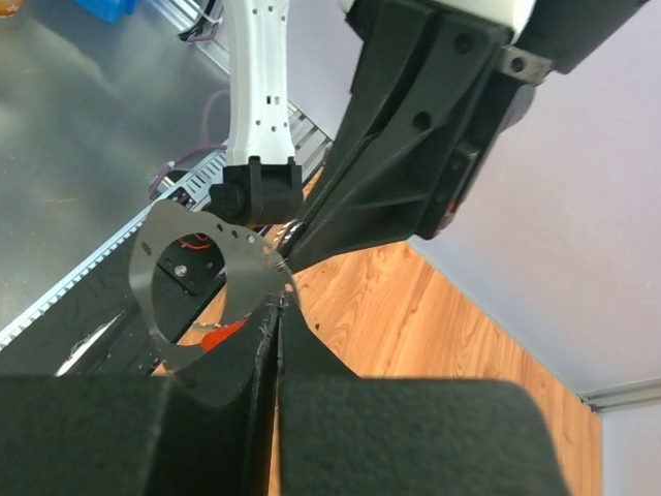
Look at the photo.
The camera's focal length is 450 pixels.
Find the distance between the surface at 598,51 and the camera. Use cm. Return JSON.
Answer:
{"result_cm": 56.4}
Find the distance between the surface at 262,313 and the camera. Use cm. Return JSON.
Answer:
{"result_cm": 12.1}
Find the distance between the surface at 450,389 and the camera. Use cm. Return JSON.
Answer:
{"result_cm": 3.4}
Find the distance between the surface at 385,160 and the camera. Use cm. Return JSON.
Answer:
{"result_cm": 18.5}
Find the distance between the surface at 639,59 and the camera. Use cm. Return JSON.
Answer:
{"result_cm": 55.6}
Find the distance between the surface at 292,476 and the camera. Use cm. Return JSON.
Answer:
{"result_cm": 2.9}
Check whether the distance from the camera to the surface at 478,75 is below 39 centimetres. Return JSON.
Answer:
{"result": true}
